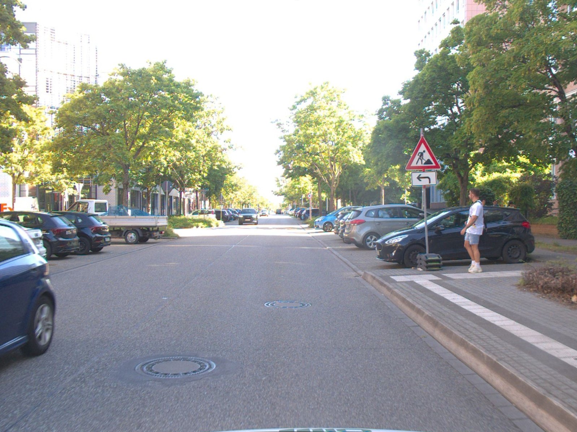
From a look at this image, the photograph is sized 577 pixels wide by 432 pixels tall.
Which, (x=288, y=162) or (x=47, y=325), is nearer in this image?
(x=47, y=325)

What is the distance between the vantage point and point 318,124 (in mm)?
53595

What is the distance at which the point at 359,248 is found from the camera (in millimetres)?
21754

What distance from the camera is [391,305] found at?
9.65 m

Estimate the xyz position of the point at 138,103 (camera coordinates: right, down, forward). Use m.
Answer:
(-7.86, -5.64, 30.60)

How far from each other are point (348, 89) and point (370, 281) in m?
41.3

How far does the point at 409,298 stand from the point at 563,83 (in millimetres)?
12533

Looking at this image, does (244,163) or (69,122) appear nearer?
(69,122)

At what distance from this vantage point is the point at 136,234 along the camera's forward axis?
26.6 metres

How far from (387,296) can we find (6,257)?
6.35m

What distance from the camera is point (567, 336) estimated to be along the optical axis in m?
6.06

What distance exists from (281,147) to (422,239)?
39.7 metres

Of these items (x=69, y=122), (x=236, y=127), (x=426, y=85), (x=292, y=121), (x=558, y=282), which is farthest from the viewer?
(x=236, y=127)

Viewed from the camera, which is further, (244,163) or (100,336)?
(244,163)

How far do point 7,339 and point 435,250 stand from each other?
36.3 feet

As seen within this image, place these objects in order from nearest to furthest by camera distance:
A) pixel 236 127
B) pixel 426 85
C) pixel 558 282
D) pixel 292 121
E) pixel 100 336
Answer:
pixel 100 336 → pixel 558 282 → pixel 426 85 → pixel 292 121 → pixel 236 127

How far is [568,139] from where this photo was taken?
16188 millimetres

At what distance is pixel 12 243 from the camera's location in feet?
19.0

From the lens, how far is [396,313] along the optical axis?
8.84 metres

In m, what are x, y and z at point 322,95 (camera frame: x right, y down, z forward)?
(3.10, -10.52, 53.30)

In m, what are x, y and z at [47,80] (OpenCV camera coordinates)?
(-24.35, -13.11, 58.94)

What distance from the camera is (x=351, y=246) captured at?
2298 centimetres

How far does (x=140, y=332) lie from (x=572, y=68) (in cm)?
1468
